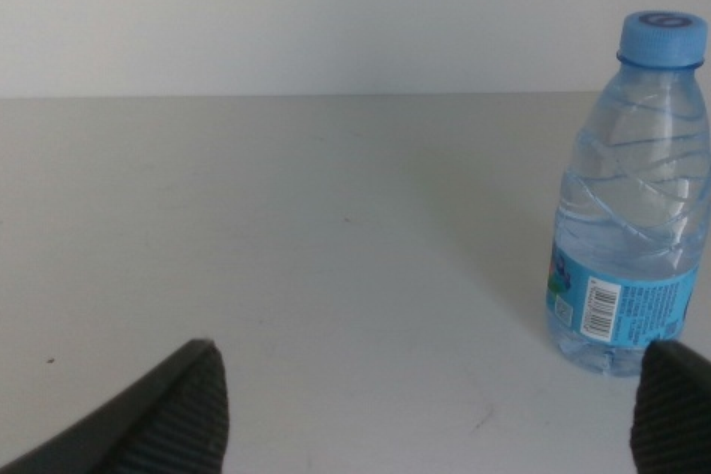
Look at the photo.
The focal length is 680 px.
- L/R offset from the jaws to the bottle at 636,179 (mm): 88 to the right
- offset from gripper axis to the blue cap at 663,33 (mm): 89 to the right, 46 up
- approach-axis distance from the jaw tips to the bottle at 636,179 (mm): 158
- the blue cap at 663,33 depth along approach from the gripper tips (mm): 153
